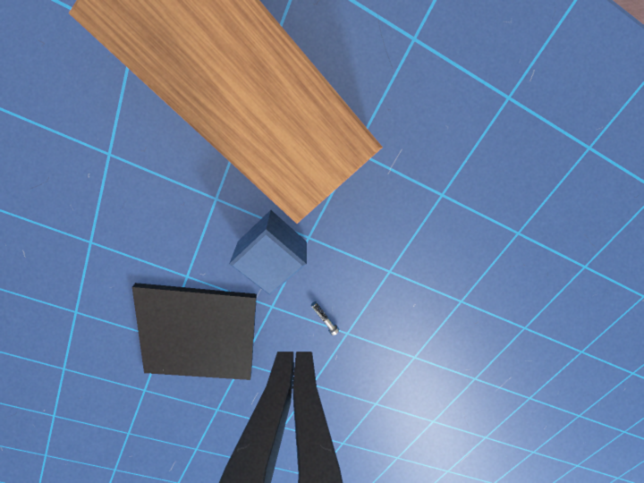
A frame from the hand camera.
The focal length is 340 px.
> What's the depth to the tile at [195, 331] in inches? Just the number.
7.9
> Which of these is closer to the viewer: pixel [622, 341] or pixel [453, 51]?
pixel [453, 51]
> How far off is the bolt at [325, 318] from whoever took this picture in inches? Just the number.
7.8
